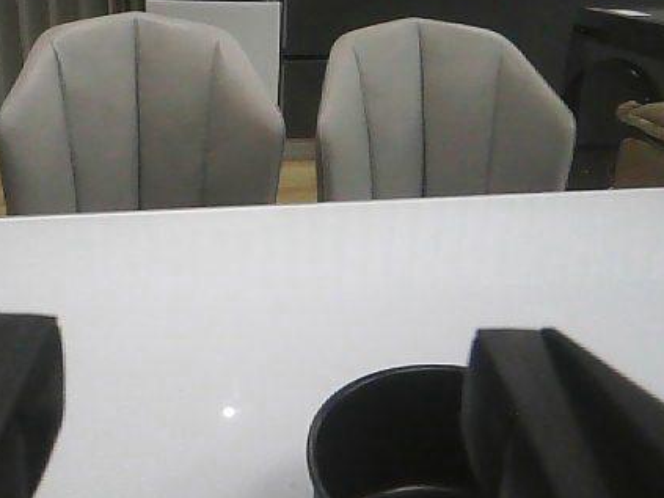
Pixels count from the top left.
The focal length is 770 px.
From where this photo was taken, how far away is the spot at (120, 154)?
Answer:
127.2 centimetres
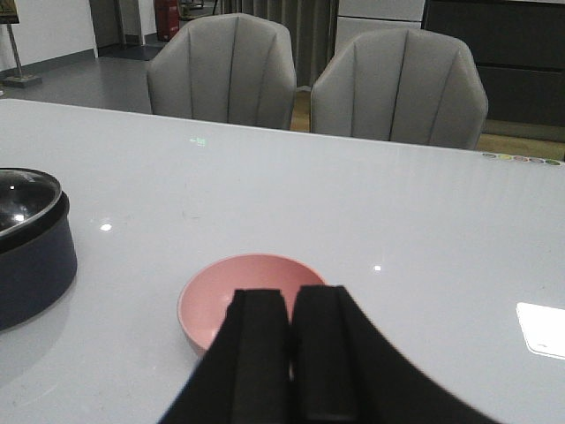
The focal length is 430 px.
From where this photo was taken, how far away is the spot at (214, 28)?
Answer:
133.2 centimetres
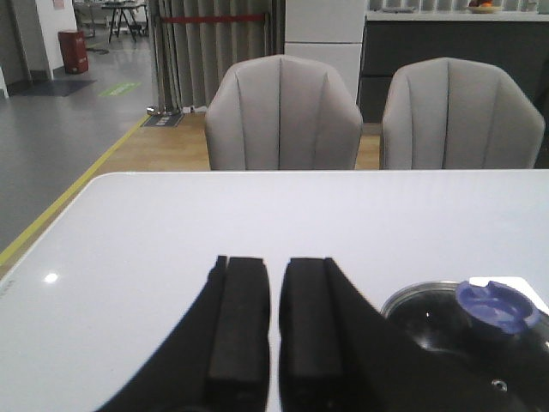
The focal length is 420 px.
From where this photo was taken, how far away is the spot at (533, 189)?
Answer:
82.4 centimetres
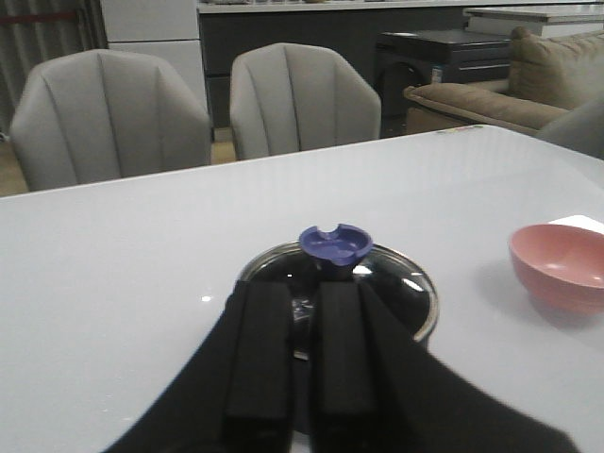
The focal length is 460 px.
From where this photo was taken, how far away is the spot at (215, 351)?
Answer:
8.9 centimetres
